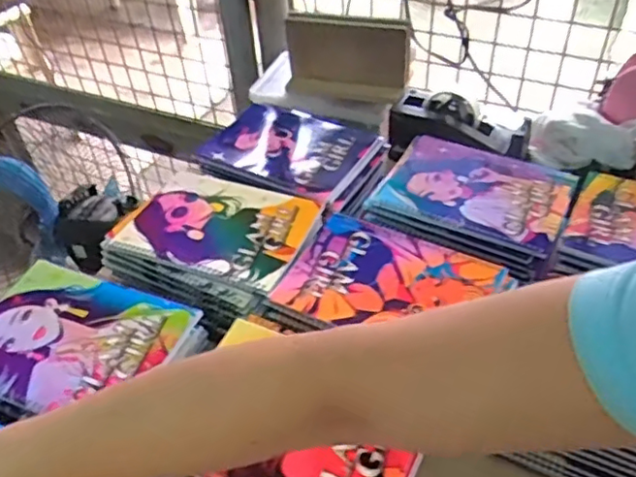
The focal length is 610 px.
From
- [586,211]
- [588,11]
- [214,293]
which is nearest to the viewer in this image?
[214,293]

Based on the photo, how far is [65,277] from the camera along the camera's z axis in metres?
0.661

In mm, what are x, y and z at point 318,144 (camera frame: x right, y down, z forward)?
(1, -124, 812)

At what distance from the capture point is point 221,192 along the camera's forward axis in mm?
750

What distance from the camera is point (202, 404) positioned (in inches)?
12.54

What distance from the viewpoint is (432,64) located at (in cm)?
115.3

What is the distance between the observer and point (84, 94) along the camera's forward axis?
159.6 centimetres

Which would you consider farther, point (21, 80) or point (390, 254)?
point (21, 80)

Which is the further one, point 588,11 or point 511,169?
point 588,11

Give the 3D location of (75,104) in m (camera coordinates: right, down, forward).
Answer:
(-0.662, -0.366, 1.666)

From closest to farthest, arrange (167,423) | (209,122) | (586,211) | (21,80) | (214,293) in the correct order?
(167,423) < (214,293) < (586,211) < (209,122) < (21,80)

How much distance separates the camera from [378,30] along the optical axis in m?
0.982

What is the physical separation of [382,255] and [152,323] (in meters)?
0.247

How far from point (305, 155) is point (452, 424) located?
1.853ft

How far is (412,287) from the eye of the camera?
0.617 metres

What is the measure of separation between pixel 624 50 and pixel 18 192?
106.3 cm

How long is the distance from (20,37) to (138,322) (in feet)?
4.475

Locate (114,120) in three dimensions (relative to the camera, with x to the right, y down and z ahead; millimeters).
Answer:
(-529, -307, 1592)

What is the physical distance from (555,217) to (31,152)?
1.733 metres

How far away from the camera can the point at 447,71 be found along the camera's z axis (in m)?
1.163

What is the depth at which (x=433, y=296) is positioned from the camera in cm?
61.1

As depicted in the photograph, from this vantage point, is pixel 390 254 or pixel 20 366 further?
pixel 390 254

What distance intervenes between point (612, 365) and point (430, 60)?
0.996 metres
